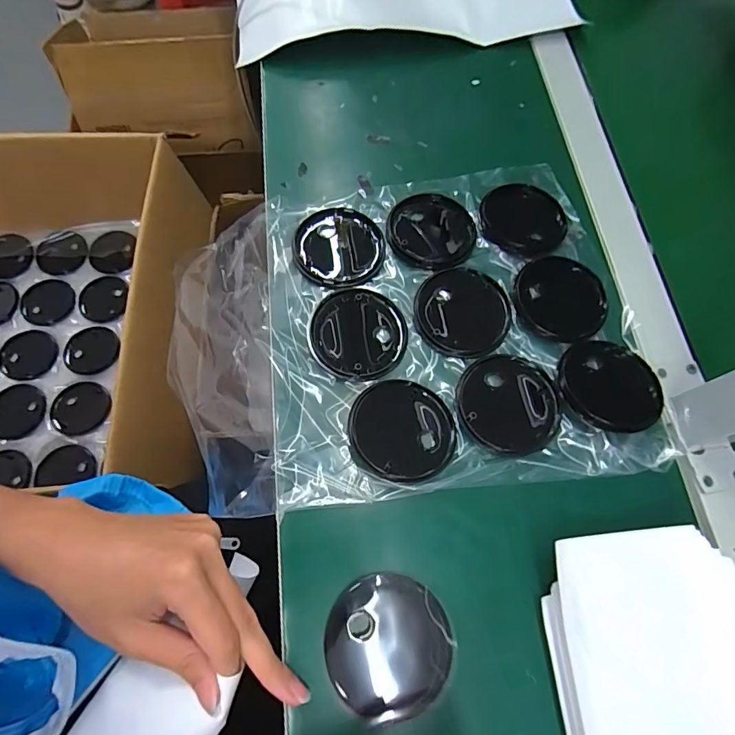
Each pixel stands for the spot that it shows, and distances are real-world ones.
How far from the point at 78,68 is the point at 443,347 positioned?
0.94 metres

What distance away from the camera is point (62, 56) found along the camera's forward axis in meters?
0.82

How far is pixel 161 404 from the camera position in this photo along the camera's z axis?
0.53 meters

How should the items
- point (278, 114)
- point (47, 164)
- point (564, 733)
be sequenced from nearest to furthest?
point (564, 733) → point (278, 114) → point (47, 164)

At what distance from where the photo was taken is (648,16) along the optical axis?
619 millimetres

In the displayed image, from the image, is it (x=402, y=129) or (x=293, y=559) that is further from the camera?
(x=402, y=129)

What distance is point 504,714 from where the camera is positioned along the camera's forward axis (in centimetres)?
27.9

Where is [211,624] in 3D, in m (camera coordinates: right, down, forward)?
(-0.088, 0.145, 0.253)

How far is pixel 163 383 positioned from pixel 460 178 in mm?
396

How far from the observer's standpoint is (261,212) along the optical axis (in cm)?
39.1

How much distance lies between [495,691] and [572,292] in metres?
0.30

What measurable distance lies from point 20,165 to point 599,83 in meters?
0.85

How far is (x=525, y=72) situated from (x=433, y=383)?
0.37 m

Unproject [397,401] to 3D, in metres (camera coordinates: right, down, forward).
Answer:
(0.022, 0.025, 0.331)

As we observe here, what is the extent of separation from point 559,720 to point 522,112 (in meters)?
0.52

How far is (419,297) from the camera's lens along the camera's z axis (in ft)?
1.22

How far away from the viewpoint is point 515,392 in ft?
1.13

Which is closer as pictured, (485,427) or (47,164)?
(485,427)

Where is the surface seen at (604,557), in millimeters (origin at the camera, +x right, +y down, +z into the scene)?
(155, 124, 292)

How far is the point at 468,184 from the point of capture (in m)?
0.42

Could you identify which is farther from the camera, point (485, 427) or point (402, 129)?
point (402, 129)

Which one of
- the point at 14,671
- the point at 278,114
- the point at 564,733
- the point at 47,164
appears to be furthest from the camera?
the point at 47,164

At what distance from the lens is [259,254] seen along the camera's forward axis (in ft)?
1.26
